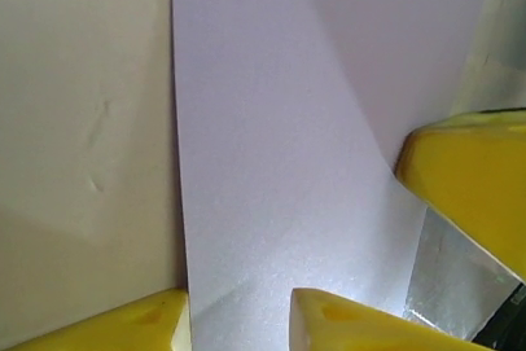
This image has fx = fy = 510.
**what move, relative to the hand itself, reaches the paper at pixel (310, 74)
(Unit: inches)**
0.5 inches to the right, 1.6 inches up, 0.8 inches forward.

